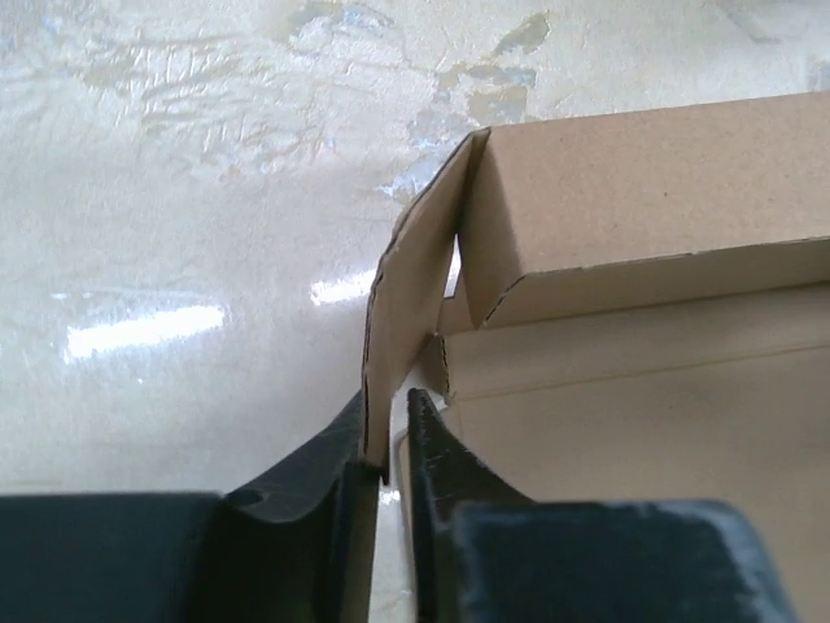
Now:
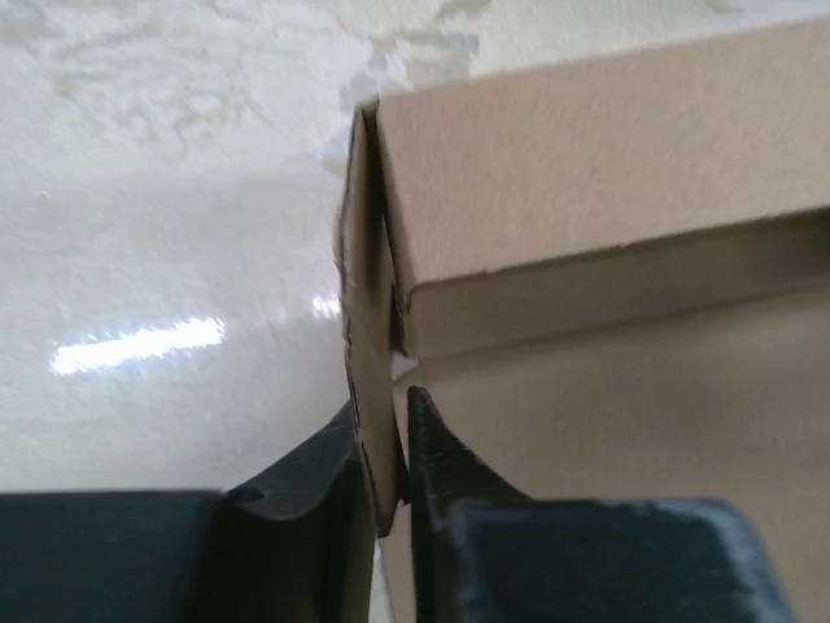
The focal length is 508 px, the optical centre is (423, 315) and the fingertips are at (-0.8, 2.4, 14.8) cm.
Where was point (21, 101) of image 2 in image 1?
[109, 139]
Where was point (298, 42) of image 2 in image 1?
[367, 76]
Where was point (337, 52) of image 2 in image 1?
[403, 86]
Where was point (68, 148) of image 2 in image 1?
[154, 184]
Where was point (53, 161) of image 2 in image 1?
[139, 196]
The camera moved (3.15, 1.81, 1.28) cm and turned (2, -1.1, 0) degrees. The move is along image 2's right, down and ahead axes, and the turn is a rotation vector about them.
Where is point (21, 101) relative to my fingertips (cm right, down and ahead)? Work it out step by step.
Match in image 1: (109, 139)
Lens distortion: small
With the camera's turn undone = (109, 139) rotated by (-2, 1.1, 0) degrees = (126, 161)
Disparity in x = 126 − 21 = 105 px
Pixels from centre = 126 − 423 = -297 px
Depth = (focal length × move right − pixels from centre × move ahead) / disparity = (508 × 3.15 − (-297) × 1.28) / 105 = (1600.2 − (-380.16)) / 105 = 1980.36 / 105 = 18.9 cm
Right of the camera ≈ -15.2 cm
Down from the camera ≈ -8.1 cm
From the fingertips = (right, down, depth) − fingertips = (-15.2, -8.1, 18.9) − (-0.8, 2.4, 14.8) = (-14.4, -10.5, 4.1) cm
Would closing now pinch that exact spot? no
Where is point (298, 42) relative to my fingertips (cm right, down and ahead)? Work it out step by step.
Match in image 1: (367, 76)
Lens distortion: small
With the camera's turn undone = (367, 76) rotated by (-2, 1.1, 0) degrees = (378, 98)
Disparity in x = 378 − 298 = 80 px
Pixels from centre = 378 − 423 = -45 px
Depth = (focal length × move right − pixels from centre × move ahead) / disparity = (508 × 3.15 − (-45) × 1.28) / 80 = (1600.2 − (-57.6)) / 80 = 1657.8 / 80 = 20.7 cm
Right of the camera = (x − centre x) × depth / focal length = (298 − 423) × 20.7 / 508 = -5.1 cm
Down from the camera = (y − centre y) × depth / focal length = (42 − 315) × 20.7 / 508 = -11.1 cm
From the fingertips = (right, down, depth) − fingertips = (-5.1, -11.1, 20.7) − (-0.8, 2.4, 14.8) = (-4.3, -13.5, 5.9) cm
Would closing now pinch that exact spot? no
